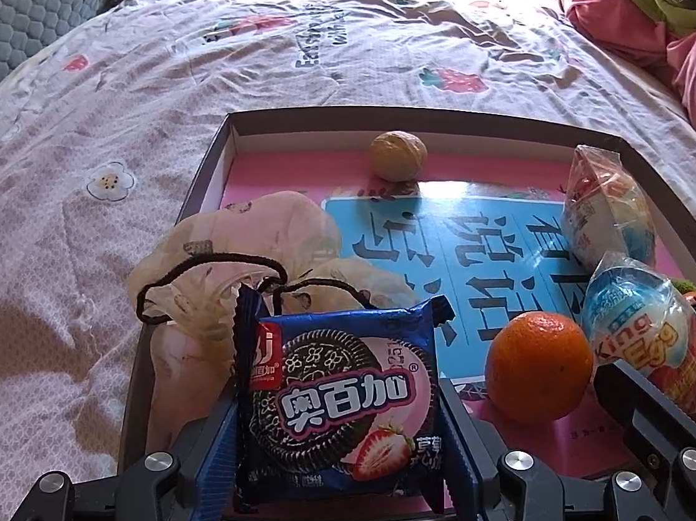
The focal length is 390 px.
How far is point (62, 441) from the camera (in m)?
0.123
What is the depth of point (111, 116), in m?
0.260
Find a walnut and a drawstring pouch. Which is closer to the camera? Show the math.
Walnut: at (398, 155), depth: about 20.6 cm
Drawstring pouch: at (250, 246), depth: about 11.1 cm
Compare the depths: 11.1 < 20.6
Closer to the camera: drawstring pouch
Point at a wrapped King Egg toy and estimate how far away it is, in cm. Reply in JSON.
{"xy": [656, 333], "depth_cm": 10.0}
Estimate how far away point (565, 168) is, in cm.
24.4
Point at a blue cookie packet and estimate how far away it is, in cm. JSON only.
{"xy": [343, 408], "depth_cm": 10.0}
